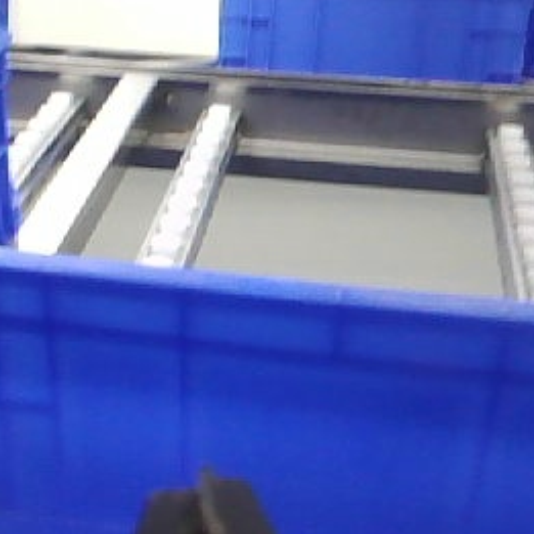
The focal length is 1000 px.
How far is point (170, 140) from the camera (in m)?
1.111
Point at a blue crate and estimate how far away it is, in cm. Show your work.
Position in the image: (434, 23)
Edges: (222, 14), (527, 28)
Size in pixels = sqrt((527 - 222)**2 + (28 - 14)**2) = 305 px
True size ~ 42.5 cm
Distance = focal length * true size / size in pixels = 1000 * 42.5 / 305 = 139.3 cm
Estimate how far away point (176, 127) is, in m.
1.130
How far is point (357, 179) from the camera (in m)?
1.086
